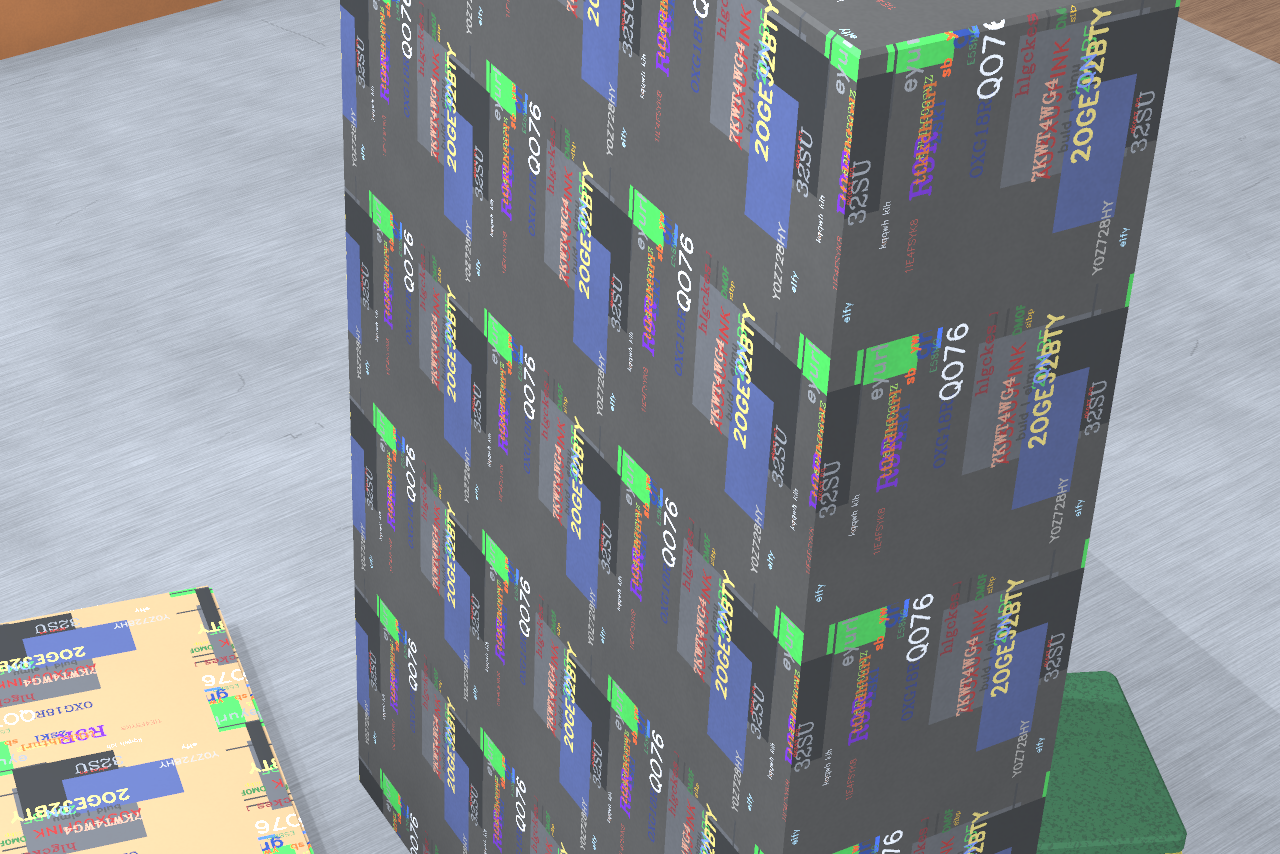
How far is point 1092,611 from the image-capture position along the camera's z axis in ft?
2.450

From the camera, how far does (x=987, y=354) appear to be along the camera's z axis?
1.402 ft

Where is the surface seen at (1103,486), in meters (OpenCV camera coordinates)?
(0.143, 0.018, 0.800)

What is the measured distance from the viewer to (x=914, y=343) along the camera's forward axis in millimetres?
417

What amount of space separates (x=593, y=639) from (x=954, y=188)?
150 millimetres

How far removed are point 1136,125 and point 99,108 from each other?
63.7cm

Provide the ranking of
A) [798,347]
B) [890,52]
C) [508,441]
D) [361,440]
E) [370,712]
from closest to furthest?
[890,52]
[798,347]
[508,441]
[361,440]
[370,712]

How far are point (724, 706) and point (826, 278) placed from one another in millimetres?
102

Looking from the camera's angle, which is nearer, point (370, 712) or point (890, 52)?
point (890, 52)

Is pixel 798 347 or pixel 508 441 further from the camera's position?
pixel 508 441

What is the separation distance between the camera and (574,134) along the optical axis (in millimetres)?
469

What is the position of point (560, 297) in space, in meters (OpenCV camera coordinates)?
(-0.015, -0.025, 0.491)

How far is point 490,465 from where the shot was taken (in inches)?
21.34

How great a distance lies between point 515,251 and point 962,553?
11.2cm

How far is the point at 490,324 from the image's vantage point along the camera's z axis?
0.524 m

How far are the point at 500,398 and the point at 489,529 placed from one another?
0.118ft

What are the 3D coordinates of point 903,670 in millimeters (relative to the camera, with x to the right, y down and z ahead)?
(47, 43, 458)

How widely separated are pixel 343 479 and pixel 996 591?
360mm

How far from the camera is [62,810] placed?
635 mm

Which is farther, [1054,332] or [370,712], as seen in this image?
[370,712]

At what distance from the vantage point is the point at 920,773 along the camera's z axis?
47.6 cm

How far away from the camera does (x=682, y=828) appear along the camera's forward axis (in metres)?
0.503

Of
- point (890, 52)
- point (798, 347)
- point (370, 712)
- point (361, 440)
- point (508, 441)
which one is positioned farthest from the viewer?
point (370, 712)
